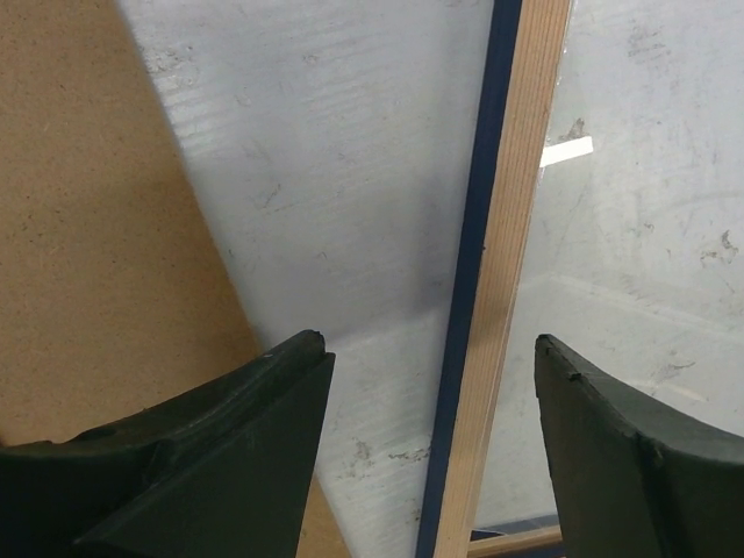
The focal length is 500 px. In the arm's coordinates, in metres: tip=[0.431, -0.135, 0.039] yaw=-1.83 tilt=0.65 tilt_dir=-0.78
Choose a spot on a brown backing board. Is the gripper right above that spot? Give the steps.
Brown backing board: at (105, 322)
Where the gripper would land: (403, 309)
Offset right in the image: about -0.087 m
Offset up in the image: about 0.009 m (measured parallel to the ground, though from here the point appears below the landing spot)
Image right, in the arm's axes = (cos(yaw), sin(yaw)) = (cos(-1.83), sin(-1.83)) = (-0.256, -0.967)
Image up, in the arm's axes = (-sin(yaw), cos(yaw)) = (0.967, -0.256)
Move = offset right * image right + offset up * image up = -0.087 * (-0.256, -0.967) + 0.009 * (0.967, -0.256) = (0.031, 0.082) m
Goal = tip + move = (0.431, -0.135) + (0.031, 0.082) = (0.462, -0.053) m
Distance to move = sqrt(0.031^2 + 0.082^2) = 0.088 m
Lined up (within 0.02 m)? 0.088 >= 0.02, so no
